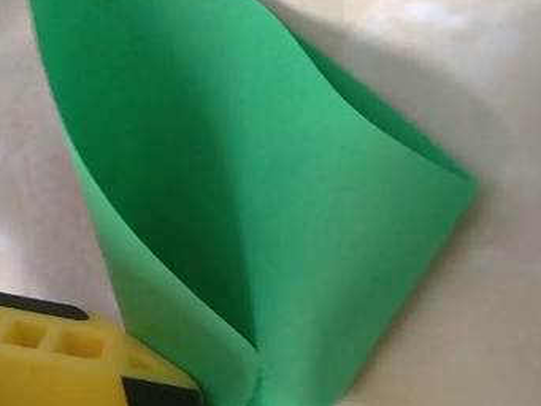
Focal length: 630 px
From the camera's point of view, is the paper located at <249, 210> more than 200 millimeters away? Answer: No.
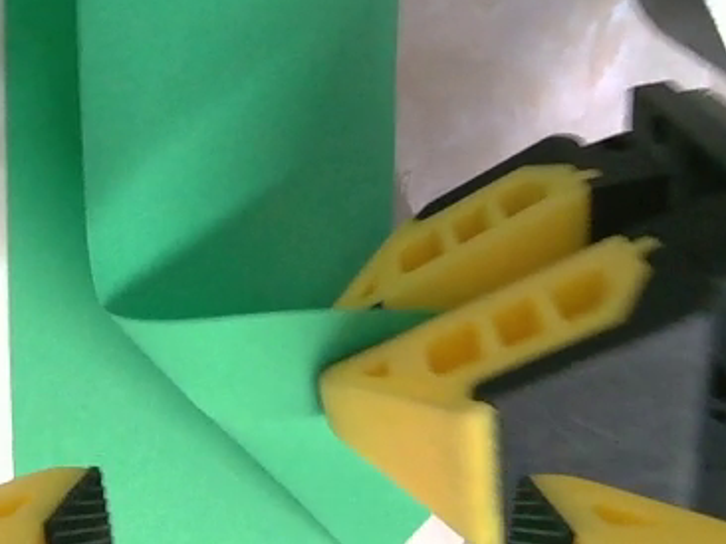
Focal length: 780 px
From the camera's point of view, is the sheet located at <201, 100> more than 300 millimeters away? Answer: No.
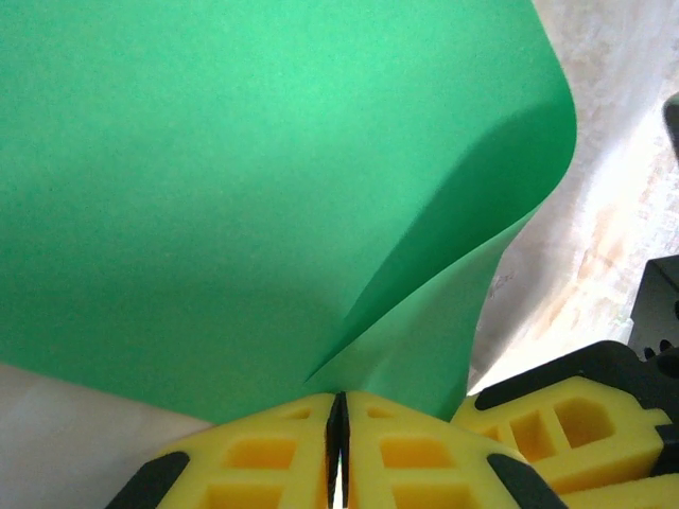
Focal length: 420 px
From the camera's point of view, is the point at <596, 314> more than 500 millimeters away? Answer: No.
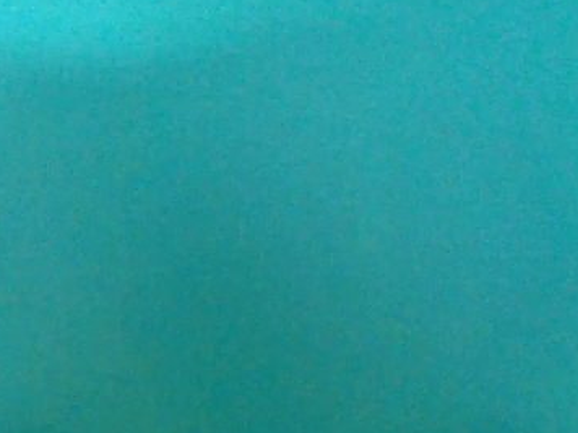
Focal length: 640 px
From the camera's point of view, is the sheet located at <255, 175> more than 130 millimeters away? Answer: No.
